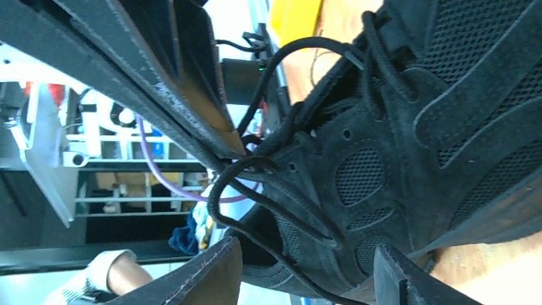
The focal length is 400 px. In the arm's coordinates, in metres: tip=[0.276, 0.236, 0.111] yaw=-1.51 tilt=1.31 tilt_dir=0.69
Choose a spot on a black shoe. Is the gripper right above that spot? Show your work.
Black shoe: pixel (498, 96)
Where the gripper would land: (428, 241)
Error right in the picture ≈ 0.052 m
Error up in the picture ≈ 0.048 m
Picture right, in the arm's axes = (cos(yaw), sin(yaw)) = (cos(-1.51), sin(-1.51)) = (0.061, -0.998)
Picture up, in the arm's axes = (-sin(yaw), cos(yaw)) = (0.998, 0.061)
Move = error right × picture right + error up × picture up = 0.052 × (0.061, -0.998) + 0.048 × (0.998, 0.061) = (0.051, -0.049) m
New position = tip + move = (0.276, 0.236) + (0.051, -0.049) = (0.327, 0.187) m
Distance to move = √(0.051² + (-0.049)²) = 0.071 m
Lined up (within 0.02 m)? 0.071 ≥ 0.02, so no
